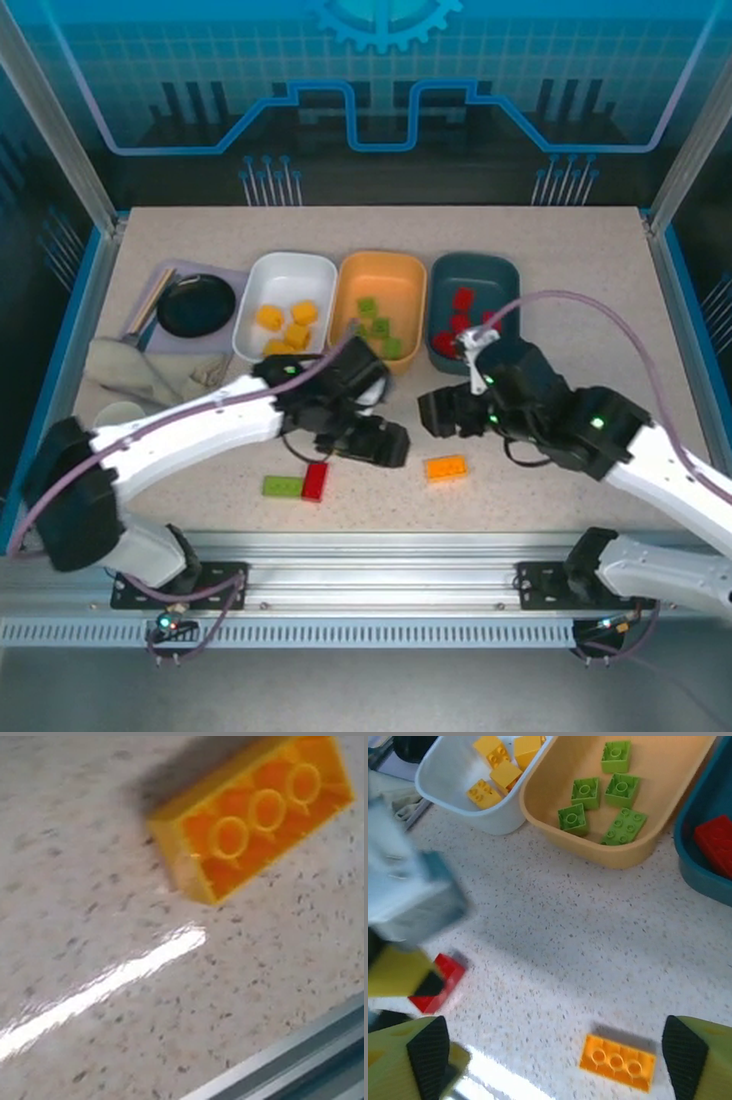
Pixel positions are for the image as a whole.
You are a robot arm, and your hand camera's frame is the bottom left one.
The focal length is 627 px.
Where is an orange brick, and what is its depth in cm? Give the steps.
Pixel: (254, 810)
Opposite edges: (165, 870), (339, 749)
Size in pixels = √((339 − 165)² + (870 − 749)²) = 212 px
Real size ≈ 6.8 cm
Distance from the camera = focal length × real size ÷ size in pixels = 627 × 6.8 ÷ 212 = 20.1 cm
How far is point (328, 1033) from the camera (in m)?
0.267
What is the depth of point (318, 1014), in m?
0.258
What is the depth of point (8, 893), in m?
0.195
